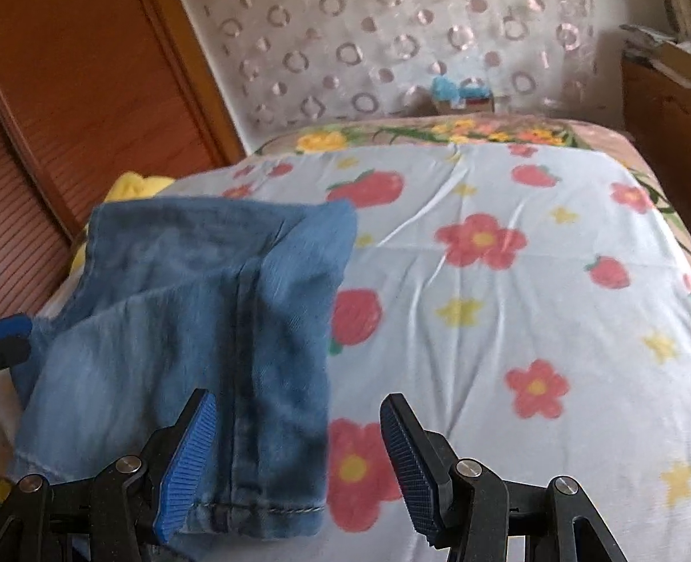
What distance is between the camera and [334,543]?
11.8 cm

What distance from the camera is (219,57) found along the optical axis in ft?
5.996

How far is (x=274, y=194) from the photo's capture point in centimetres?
38.4

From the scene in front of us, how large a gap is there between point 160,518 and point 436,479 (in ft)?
0.208

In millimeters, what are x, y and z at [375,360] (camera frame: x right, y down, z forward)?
(17, 43, 190)

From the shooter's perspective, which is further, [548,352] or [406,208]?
[406,208]

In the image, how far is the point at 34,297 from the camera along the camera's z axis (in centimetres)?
65.2

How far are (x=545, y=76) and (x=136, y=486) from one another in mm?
2151

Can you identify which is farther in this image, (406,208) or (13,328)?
(406,208)

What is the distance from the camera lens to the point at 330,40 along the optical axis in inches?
65.55

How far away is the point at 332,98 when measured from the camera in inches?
75.68

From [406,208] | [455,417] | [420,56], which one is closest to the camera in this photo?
[455,417]

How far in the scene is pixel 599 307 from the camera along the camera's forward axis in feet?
0.575

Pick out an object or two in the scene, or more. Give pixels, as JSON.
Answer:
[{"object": "wooden wardrobe", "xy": [22, 99]}, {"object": "pants", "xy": [204, 316]}]

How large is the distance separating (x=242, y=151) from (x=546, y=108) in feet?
6.506

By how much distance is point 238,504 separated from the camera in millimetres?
113

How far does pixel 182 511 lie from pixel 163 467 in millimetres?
14

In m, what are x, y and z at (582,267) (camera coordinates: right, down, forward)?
(0.164, -0.012, 0.202)
